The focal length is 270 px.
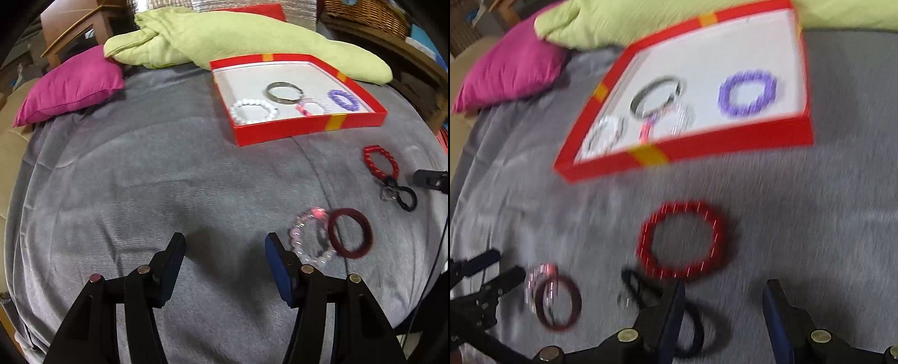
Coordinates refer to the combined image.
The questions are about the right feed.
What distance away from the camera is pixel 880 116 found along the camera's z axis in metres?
0.160

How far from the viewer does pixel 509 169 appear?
1.429ft

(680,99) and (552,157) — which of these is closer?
(680,99)

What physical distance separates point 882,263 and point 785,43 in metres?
0.249

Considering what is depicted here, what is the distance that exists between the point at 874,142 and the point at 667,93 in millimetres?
215

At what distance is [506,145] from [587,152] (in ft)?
1.337

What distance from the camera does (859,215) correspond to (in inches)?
4.99

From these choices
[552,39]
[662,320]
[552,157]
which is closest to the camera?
[662,320]

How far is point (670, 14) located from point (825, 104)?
0.298m

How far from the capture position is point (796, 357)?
5.9cm

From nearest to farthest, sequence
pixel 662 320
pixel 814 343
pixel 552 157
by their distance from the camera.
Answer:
1. pixel 814 343
2. pixel 662 320
3. pixel 552 157

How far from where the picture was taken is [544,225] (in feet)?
0.868

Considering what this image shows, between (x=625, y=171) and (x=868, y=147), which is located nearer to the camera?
(x=868, y=147)

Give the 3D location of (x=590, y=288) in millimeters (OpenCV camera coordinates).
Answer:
(-66, 78, 186)

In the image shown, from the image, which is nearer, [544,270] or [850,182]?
[850,182]

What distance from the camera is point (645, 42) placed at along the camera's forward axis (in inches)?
16.04

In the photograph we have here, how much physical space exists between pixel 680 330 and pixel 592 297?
0.257 ft

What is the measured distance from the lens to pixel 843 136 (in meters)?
0.164

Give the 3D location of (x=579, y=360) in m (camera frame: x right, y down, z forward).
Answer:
(-0.032, 0.052, 0.066)

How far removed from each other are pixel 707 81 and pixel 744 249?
7.40 inches

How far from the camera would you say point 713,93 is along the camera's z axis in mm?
249

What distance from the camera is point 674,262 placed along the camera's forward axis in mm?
166

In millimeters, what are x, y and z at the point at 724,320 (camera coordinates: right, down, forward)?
(26, 75, 130)
